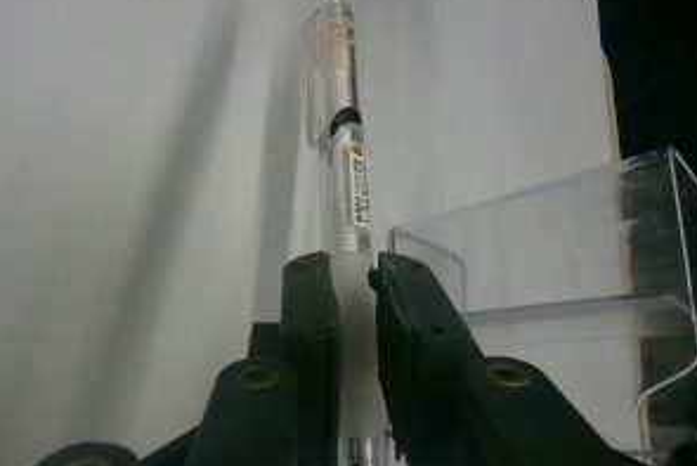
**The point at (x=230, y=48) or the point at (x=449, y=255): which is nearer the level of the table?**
point at (x=230, y=48)

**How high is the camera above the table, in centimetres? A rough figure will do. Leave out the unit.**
13

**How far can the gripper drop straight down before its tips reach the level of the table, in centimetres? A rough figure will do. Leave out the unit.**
5

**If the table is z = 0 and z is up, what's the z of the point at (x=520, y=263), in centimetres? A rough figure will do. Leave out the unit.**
5

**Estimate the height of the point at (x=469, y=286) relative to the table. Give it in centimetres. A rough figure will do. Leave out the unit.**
4

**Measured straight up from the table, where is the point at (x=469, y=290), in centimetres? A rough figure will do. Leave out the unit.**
4

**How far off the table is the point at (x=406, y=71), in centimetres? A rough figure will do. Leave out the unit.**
0

